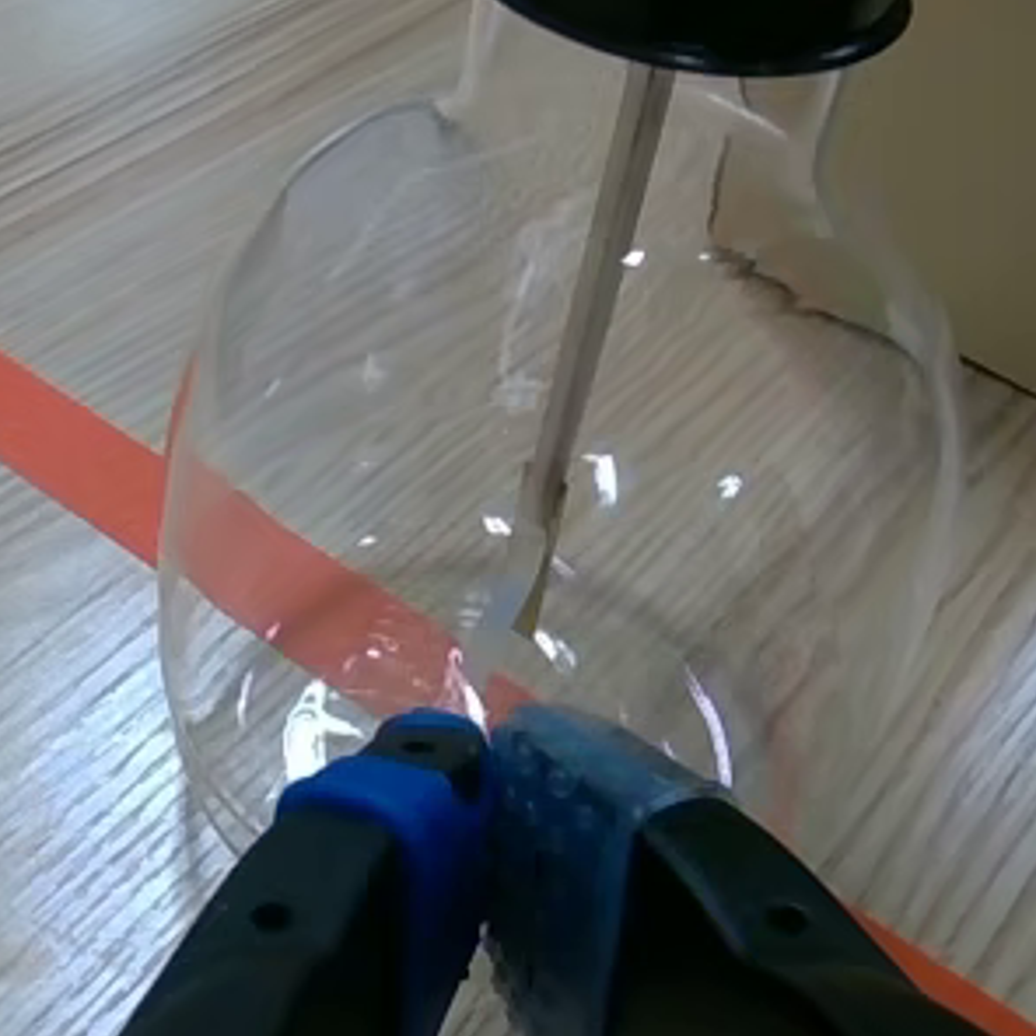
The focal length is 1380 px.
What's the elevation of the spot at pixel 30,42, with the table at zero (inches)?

0.0 inches

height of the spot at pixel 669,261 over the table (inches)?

3.8 inches

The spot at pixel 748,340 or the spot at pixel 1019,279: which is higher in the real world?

The spot at pixel 748,340

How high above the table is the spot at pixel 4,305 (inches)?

0.0 inches

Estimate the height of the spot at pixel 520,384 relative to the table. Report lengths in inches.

3.3 inches

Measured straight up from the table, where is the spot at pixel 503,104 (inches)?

4.2 inches

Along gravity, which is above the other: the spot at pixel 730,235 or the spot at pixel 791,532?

The spot at pixel 730,235

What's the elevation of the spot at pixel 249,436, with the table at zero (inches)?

2.7 inches

